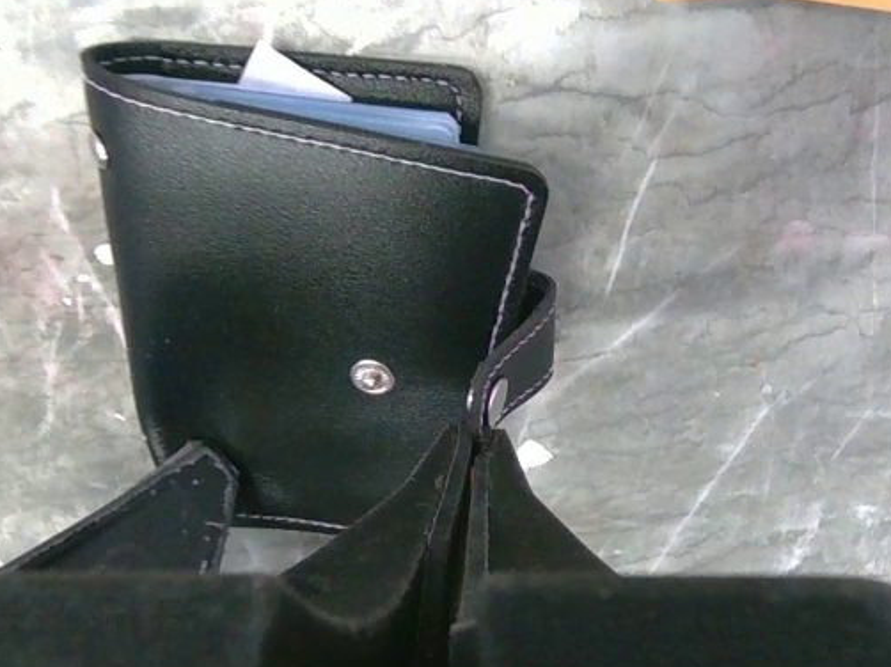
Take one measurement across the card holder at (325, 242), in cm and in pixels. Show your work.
Physical size ≈ 8.3 cm
Edge pixels: (122, 303), (537, 235)
Size in pixels = √((537 - 122)² + (303 - 235)²) = 421 px
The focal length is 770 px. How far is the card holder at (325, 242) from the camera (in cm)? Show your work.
Depth = focal length × physical size / size in pixels = 770 × 8.3 / 421 = 15.2 cm
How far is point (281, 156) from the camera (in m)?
0.132
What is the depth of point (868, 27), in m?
0.137
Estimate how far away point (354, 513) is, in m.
0.185
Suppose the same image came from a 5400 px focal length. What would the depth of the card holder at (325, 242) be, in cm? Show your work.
Depth = focal length × physical size / size in pixels = 5400 × 8.3 / 421 = 106.5 cm
